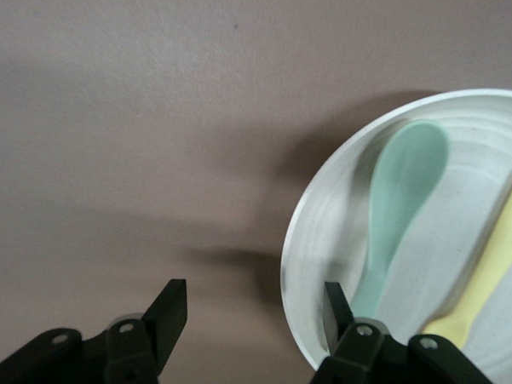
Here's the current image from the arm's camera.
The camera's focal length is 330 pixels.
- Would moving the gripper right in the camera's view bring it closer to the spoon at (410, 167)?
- yes
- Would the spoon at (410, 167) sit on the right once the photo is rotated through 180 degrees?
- no
